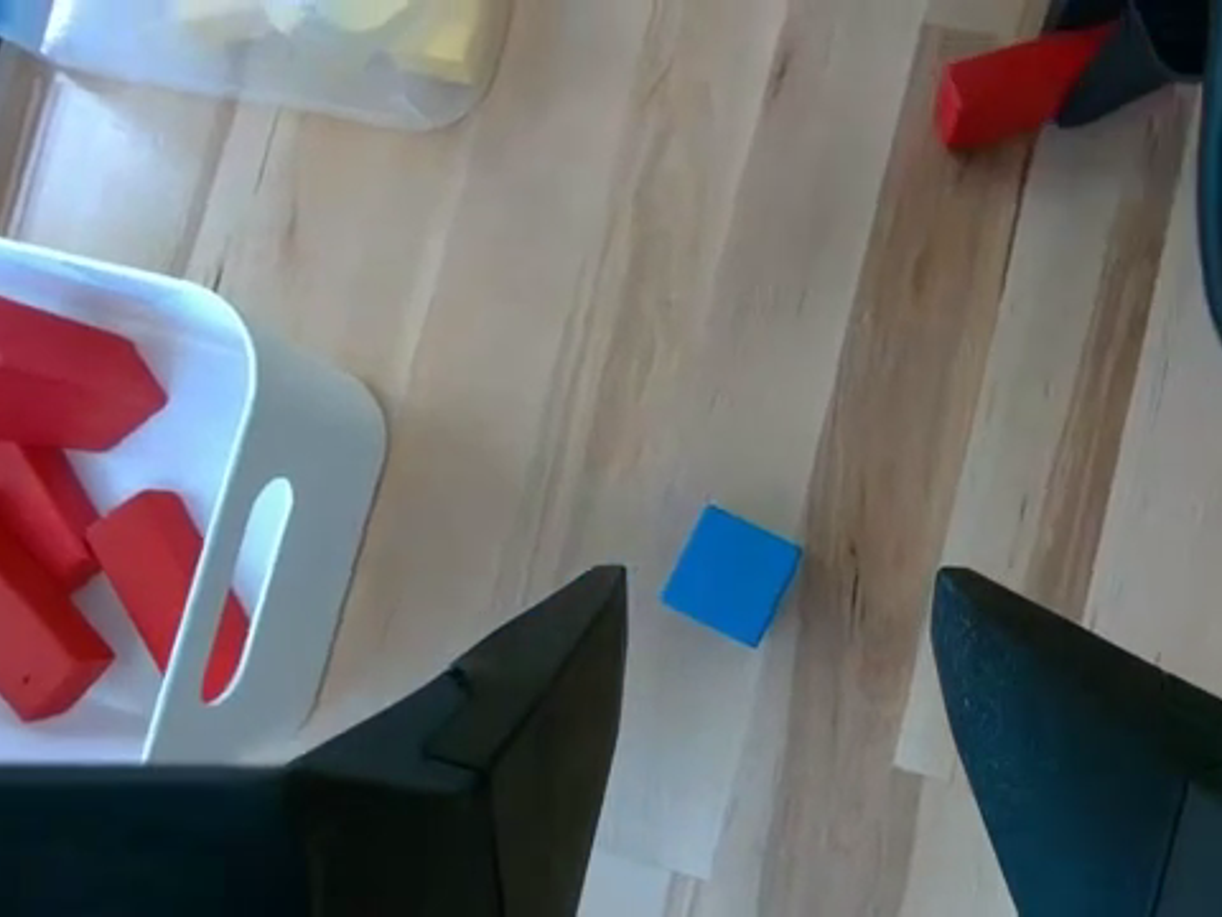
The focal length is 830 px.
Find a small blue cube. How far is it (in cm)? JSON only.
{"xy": [731, 574], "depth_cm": 22.7}
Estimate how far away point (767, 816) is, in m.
0.249
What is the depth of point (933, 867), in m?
0.243
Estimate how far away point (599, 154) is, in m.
0.273
